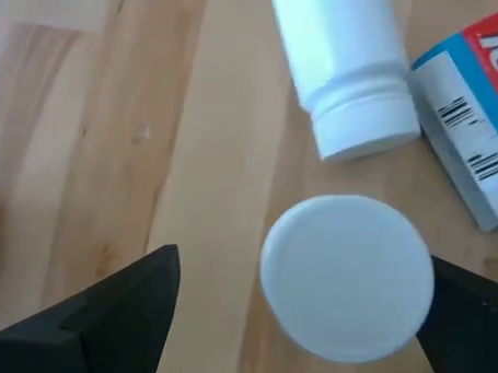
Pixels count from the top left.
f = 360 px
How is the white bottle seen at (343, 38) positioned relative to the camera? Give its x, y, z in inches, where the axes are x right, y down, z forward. (1.0, -1.9, 4.1)
